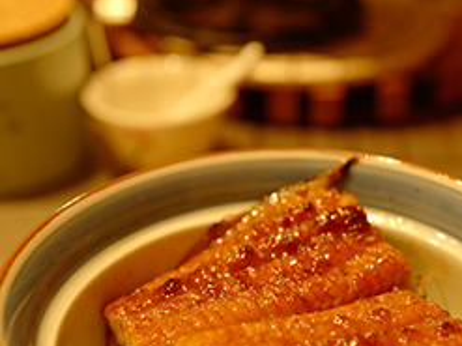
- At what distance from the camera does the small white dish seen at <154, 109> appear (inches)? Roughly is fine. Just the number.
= 22
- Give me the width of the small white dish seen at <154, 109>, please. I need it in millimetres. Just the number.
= 73
